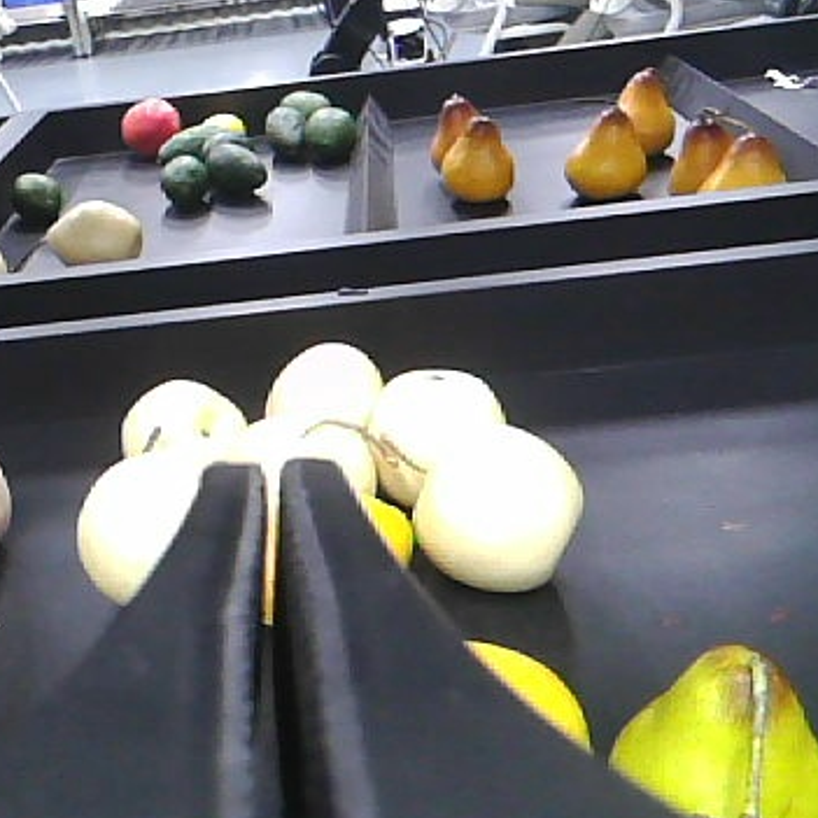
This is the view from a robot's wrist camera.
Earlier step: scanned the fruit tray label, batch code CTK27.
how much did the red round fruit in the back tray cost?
can't tell from the photo
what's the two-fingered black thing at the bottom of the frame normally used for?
gripping and picking up objects
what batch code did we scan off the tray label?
CTK27
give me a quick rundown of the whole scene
A black gripper reaches over a dark surface toward a cluster of pale round fruits, with some yellow items and a yellow-green pear nearby. Behind it is a divided black tray with dark green fruits, a red one and a pale one on the left, and orange-brown pears on the right. Some equipment is visible in the bright background.
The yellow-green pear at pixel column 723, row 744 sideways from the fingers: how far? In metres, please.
Around 0.154 metres to the right.
